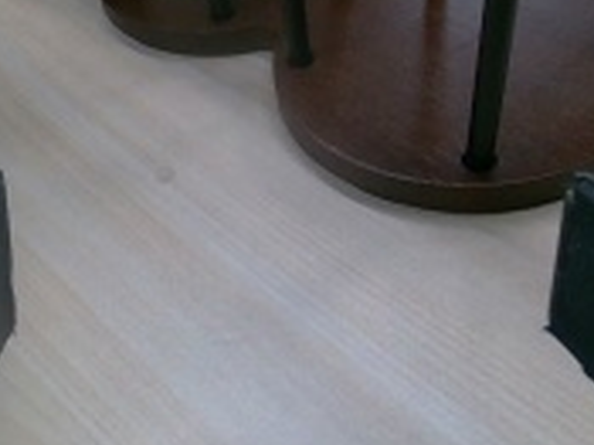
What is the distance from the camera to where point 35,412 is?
167mm

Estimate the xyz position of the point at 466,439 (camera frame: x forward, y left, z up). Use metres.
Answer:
(0.156, -0.033, -0.043)

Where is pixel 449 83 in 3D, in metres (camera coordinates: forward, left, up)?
(0.207, -0.042, 0.039)

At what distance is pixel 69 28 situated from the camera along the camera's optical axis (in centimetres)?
26.4

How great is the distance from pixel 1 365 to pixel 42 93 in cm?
10.3

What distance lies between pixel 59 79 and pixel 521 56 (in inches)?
5.85

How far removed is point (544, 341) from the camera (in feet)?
0.55

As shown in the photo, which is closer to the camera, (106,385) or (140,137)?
(106,385)

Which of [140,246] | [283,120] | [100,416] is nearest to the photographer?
[100,416]

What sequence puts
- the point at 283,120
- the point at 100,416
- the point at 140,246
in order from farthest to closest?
the point at 283,120 > the point at 140,246 > the point at 100,416

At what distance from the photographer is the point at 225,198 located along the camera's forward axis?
203 millimetres

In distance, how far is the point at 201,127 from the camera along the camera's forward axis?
0.22 metres

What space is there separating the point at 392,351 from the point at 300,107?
0.246 ft

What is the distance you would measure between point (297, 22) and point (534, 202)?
80 millimetres

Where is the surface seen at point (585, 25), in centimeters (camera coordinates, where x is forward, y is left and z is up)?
(21.7, -8.2, 5.7)

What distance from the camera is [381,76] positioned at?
213mm

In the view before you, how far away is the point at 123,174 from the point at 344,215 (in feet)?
0.22

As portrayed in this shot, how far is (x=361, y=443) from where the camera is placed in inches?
6.19

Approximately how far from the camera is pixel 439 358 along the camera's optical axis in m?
0.17

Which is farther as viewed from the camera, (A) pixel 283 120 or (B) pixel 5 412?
(A) pixel 283 120

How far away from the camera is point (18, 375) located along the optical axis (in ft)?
0.57

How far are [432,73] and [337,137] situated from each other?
0.117ft

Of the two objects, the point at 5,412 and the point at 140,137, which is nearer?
the point at 5,412
